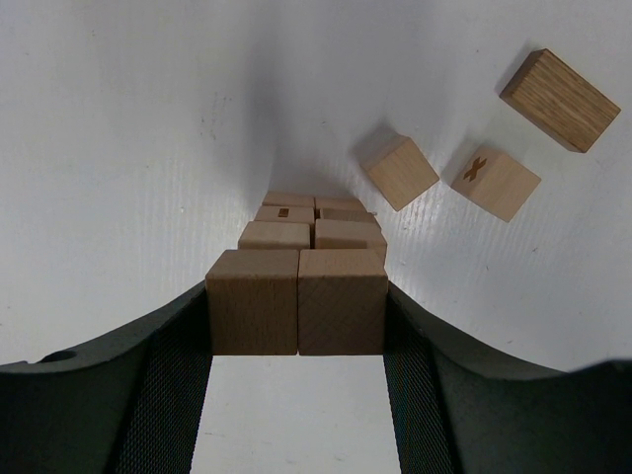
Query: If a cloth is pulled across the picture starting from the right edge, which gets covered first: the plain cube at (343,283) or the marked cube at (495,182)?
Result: the marked cube
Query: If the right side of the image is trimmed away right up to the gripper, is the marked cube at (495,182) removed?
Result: yes
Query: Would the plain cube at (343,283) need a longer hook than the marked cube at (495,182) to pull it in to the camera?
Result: no
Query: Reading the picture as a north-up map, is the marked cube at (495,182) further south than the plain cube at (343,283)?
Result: no
